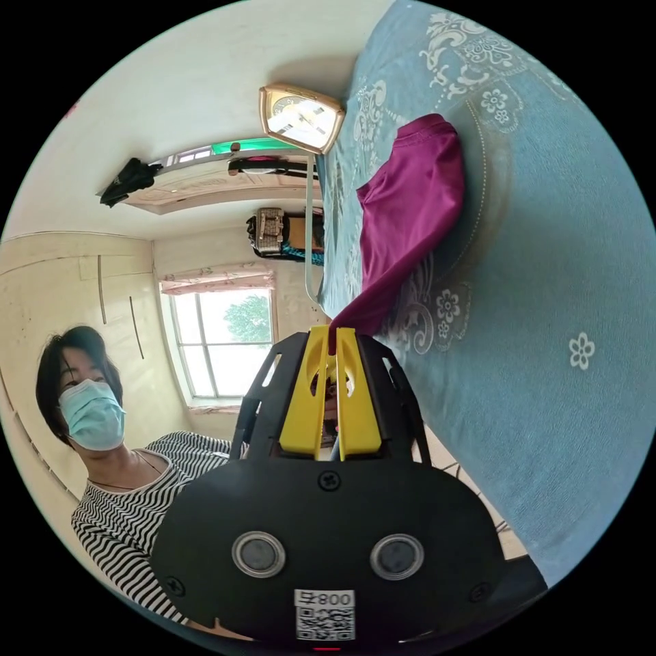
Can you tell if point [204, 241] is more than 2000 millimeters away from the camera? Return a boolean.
True
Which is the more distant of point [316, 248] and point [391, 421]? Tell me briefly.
Point [316, 248], by depth.
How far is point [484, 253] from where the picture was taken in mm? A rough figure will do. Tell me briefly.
151 millimeters or so.
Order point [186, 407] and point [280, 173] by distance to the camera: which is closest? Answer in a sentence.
Point [280, 173] is nearer.
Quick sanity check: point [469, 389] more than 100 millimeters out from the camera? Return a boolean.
True
